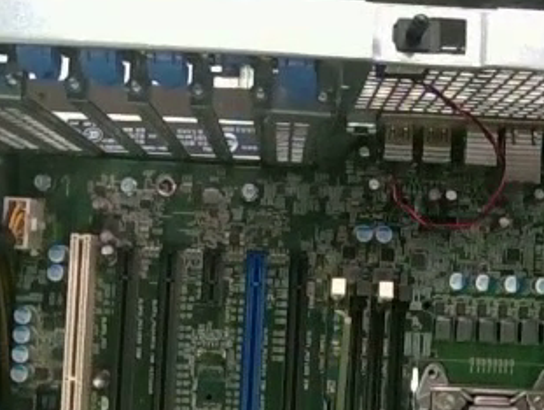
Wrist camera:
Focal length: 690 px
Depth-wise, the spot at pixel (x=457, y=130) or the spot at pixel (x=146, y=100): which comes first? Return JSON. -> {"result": "spot at pixel (x=146, y=100)"}
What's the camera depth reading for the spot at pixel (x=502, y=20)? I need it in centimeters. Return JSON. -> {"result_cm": 19.0}
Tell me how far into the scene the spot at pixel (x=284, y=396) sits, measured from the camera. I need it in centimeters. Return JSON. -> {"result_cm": 31.8}
